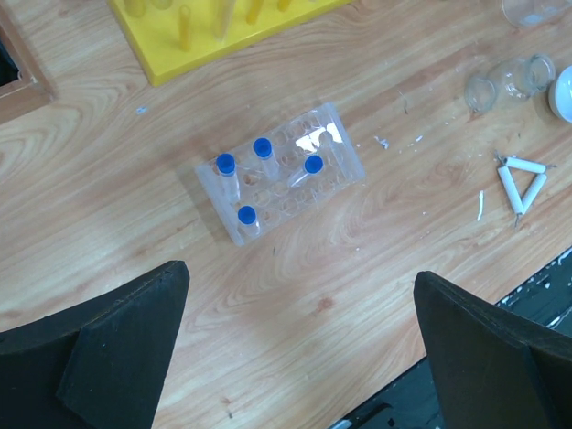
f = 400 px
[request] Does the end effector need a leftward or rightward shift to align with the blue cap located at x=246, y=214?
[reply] left
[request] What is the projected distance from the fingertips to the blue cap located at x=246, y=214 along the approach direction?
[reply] 0.107 m
